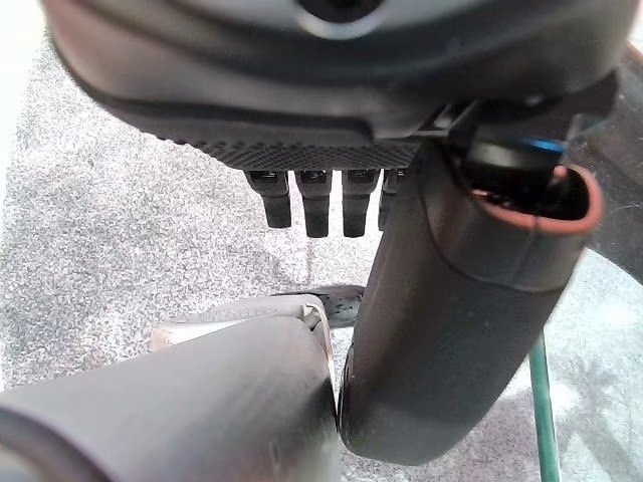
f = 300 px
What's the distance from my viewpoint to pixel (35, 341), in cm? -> 47.0 cm
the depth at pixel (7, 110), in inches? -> 22.0 in
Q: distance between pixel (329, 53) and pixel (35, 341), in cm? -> 65.6 cm
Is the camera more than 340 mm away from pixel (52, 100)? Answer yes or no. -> Yes
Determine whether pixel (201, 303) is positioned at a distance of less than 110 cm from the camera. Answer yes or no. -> Yes
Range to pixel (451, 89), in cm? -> 4.7 cm
